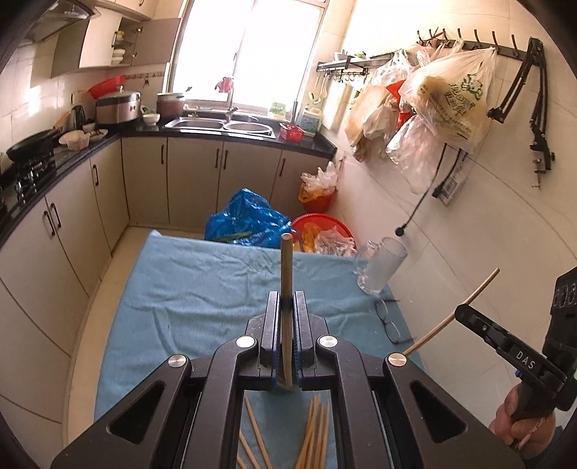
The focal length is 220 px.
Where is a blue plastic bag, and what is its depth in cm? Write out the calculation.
Location: (249, 222)
Edges: (217, 213), (290, 222)
Size in the image = √((290 - 217)² + (222 - 213)²) = 74 px
Real size ≈ 29.0 cm
Distance = focal length · real size / size in the image = 220 · 29.0 / 74 = 86.2 cm
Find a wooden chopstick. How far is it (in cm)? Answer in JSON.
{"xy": [251, 416], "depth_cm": 27.8}
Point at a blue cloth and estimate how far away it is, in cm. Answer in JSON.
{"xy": [191, 295], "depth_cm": 43.6}
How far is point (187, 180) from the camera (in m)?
1.325
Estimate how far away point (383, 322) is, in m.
0.510
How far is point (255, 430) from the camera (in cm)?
25.8
